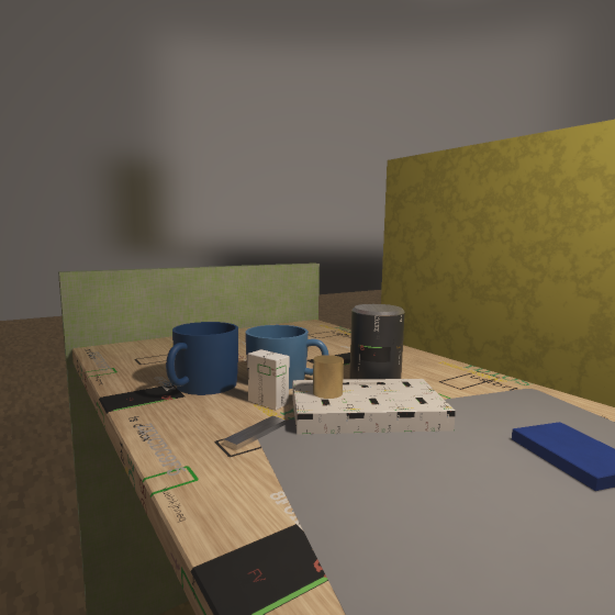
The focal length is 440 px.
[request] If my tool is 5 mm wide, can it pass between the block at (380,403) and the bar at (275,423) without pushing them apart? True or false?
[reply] True
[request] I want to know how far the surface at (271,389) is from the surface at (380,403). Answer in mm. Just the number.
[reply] 131
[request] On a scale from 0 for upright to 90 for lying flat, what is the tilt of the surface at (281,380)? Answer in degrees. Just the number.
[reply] 0
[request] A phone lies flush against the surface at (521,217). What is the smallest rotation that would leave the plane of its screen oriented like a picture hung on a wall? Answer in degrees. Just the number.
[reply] 0
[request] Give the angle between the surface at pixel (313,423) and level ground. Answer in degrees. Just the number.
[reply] 90
